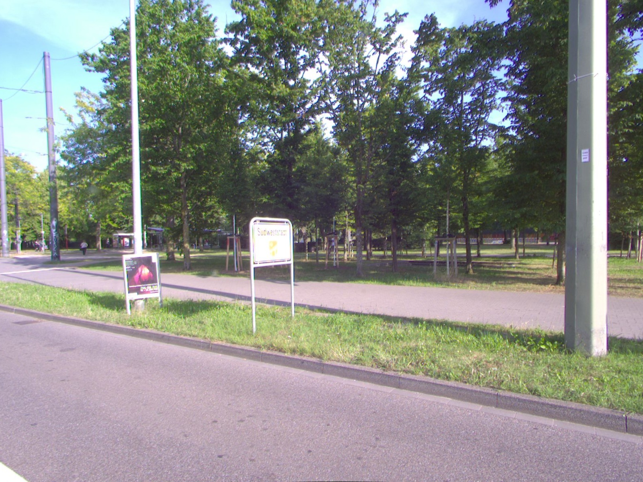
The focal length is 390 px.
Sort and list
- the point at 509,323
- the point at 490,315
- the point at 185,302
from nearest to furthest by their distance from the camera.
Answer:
the point at 509,323
the point at 490,315
the point at 185,302

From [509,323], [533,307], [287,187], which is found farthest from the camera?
[287,187]

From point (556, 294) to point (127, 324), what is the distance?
9.08 meters

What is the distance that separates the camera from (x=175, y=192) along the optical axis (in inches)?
747

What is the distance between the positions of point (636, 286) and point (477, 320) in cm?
648

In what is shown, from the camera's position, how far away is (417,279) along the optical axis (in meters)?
11.5

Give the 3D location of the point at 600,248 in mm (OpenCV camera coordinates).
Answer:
(3228, 80, 4437)

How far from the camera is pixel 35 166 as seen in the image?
4426 centimetres

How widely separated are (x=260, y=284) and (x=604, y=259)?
9034 mm

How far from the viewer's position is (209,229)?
73.1 feet

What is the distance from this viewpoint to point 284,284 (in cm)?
1148

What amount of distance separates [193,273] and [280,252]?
9.90m

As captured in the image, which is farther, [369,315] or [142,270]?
[142,270]

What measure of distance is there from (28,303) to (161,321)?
5.14m

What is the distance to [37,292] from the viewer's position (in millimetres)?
11783

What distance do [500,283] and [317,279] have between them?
5.50m

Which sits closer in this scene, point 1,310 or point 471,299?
point 471,299

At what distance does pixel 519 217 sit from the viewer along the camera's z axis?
9.51 metres

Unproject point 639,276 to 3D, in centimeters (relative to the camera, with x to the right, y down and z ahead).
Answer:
(1061, 112, 1271)

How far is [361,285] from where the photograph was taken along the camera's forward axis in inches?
427

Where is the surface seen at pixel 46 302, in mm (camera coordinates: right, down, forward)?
(-6804, 1467, 10041)

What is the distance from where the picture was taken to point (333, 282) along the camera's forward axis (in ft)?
38.9
